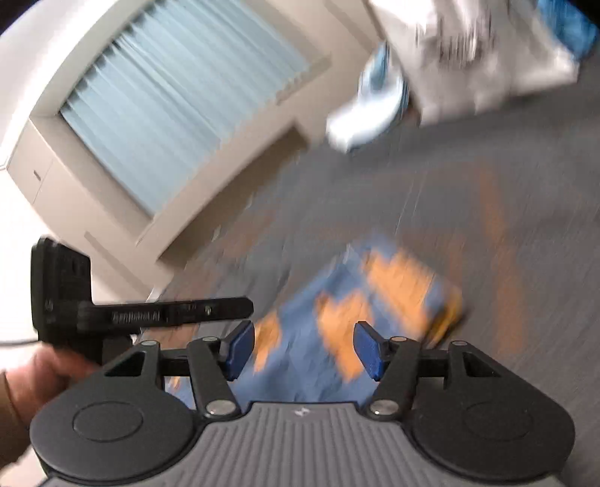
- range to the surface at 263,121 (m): 1.54
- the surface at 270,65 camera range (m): 1.73
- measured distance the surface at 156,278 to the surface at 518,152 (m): 2.12
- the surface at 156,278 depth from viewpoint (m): 1.86
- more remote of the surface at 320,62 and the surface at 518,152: surface at 320,62
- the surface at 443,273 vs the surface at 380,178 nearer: surface at 443,273
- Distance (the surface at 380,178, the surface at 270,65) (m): 1.95
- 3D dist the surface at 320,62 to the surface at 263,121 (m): 0.53
